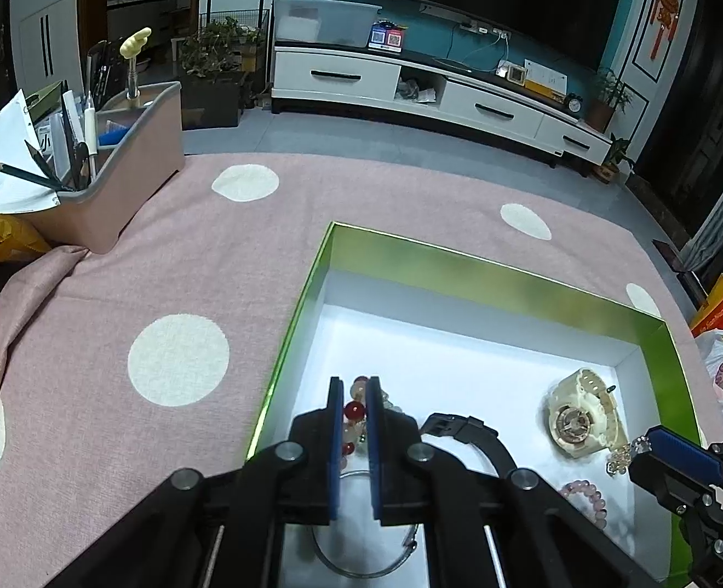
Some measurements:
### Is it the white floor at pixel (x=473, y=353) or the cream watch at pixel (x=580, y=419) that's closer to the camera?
The cream watch.

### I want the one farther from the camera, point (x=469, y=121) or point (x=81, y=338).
Point (x=469, y=121).

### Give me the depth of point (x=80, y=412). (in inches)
5.8in.

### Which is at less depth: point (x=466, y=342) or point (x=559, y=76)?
Point (x=466, y=342).

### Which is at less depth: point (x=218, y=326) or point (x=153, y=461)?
Point (x=153, y=461).

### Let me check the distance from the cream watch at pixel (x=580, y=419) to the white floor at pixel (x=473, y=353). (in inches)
3.6in.

